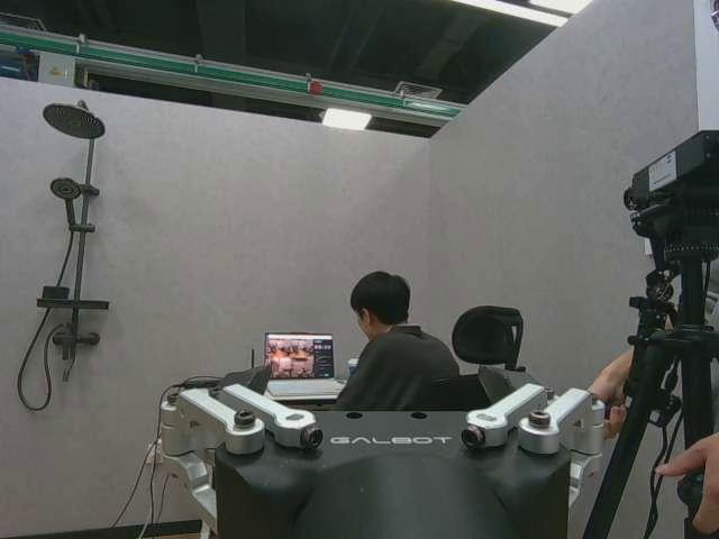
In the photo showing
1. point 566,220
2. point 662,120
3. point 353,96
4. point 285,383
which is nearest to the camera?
point 662,120

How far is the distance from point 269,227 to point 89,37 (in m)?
3.98

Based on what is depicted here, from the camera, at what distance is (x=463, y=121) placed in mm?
2279

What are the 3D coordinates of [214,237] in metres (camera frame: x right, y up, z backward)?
(-0.736, 0.180, -2.302)

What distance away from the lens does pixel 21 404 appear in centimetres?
200.8

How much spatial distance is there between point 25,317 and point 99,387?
47.3 cm

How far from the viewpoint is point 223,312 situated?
2281mm

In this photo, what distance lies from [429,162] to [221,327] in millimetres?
1537

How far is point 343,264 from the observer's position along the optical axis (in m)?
2.48

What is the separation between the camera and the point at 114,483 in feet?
6.82

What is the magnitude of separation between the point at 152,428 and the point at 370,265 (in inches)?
54.43

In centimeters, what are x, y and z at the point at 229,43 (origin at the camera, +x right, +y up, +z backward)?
(-123.8, 227.2, -433.1)

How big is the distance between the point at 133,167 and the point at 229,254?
0.65 meters

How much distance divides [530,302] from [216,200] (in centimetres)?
162.2

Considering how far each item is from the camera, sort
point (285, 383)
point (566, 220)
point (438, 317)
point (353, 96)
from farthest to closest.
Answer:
point (353, 96) → point (438, 317) → point (285, 383) → point (566, 220)

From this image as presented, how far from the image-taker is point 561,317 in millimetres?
1543

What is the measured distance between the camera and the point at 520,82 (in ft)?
5.99

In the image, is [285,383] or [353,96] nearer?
[285,383]

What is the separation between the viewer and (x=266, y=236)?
2.38 m

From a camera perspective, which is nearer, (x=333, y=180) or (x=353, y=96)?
(x=333, y=180)

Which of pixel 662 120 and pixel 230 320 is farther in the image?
pixel 230 320

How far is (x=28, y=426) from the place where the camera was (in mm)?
2008

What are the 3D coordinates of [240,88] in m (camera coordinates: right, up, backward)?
(-1.053, 1.707, -4.059)
